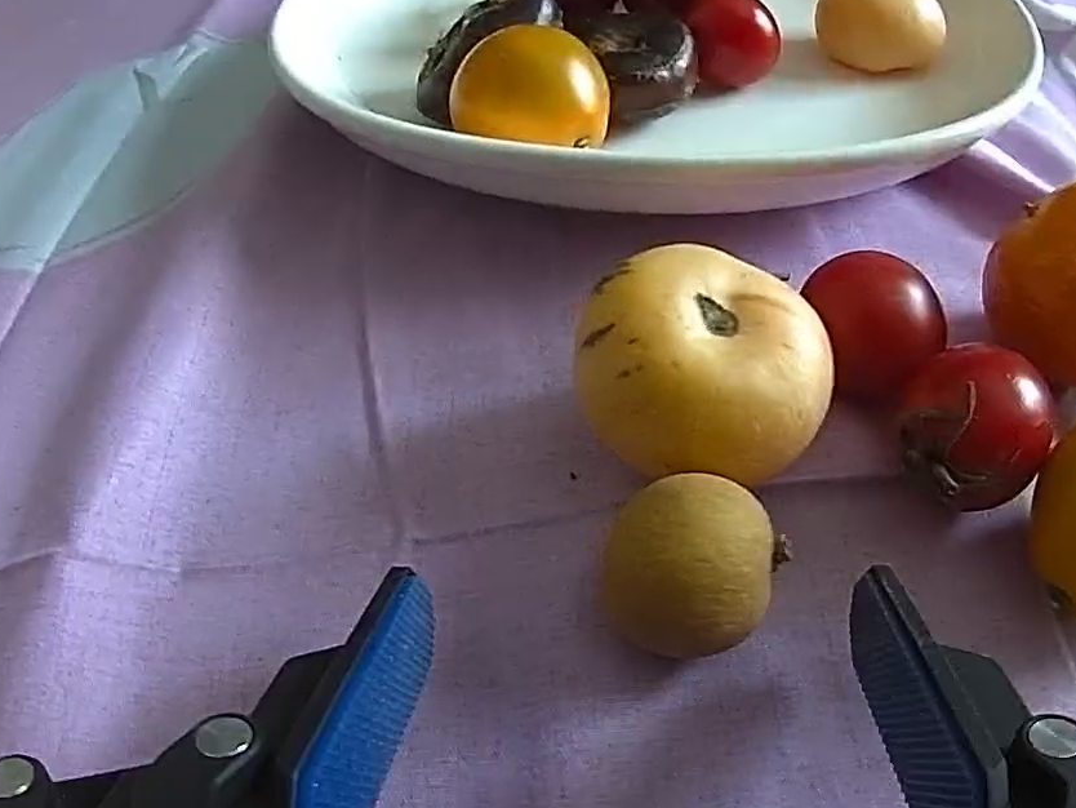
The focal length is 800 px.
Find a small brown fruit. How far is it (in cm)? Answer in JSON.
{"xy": [690, 584], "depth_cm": 11.3}
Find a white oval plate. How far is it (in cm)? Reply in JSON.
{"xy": [410, 142], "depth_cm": 16.7}
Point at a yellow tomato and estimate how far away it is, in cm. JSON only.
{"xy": [529, 84], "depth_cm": 17.3}
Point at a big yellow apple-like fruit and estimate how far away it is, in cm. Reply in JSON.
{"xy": [702, 364], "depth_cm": 12.7}
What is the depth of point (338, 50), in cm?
23.8
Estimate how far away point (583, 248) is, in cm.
19.7
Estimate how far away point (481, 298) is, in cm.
18.4
